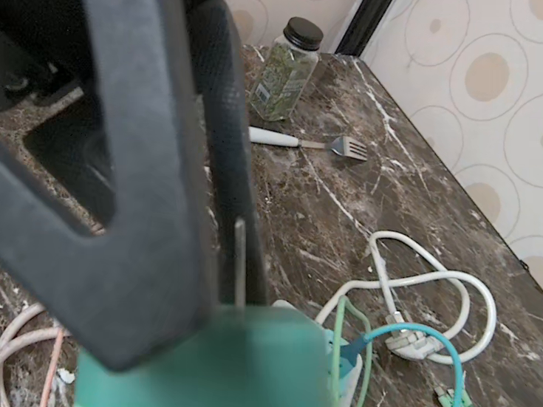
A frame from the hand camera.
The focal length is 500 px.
If you measured from the camera, would the surface at 264,405 or the surface at 372,171 be closer? the surface at 264,405
The spice jar at 283,74 vs the surface at 337,21, which is nearer the lens? the spice jar at 283,74
When you look at this picture and think about how far things are from the camera, which would you say is nearer, the surface at 391,274 or the surface at 299,348? the surface at 299,348
Determine whether the surface at 70,269 or the surface at 486,4 is closer to the camera. the surface at 70,269
Say how far the surface at 299,348 is from the spice jar at 283,74. A rough figure will do. 20 in
Straight-line distance, the surface at 70,269 to the surface at 337,21? A rough figure will do. 33 in
